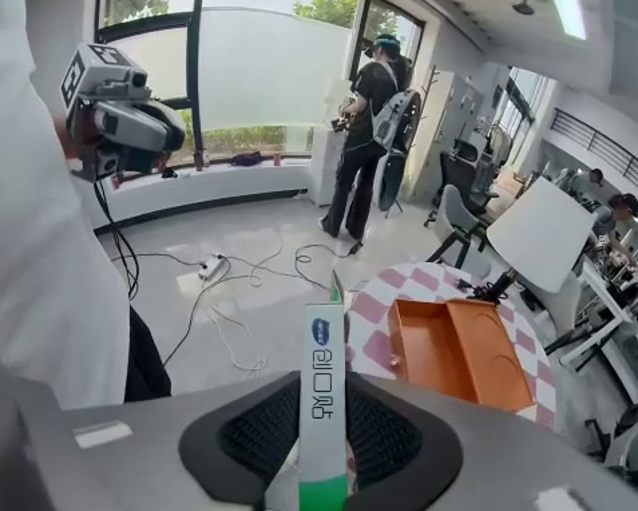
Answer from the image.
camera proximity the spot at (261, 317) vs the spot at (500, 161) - the spot at (261, 317)
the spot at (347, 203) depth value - 1.8 meters
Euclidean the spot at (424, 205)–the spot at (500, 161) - 2.6 meters
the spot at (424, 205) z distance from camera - 2.9 meters
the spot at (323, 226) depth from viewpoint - 1.9 meters
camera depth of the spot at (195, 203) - 2.0 meters
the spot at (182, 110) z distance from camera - 1.6 meters
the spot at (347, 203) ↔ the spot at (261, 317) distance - 1.2 meters
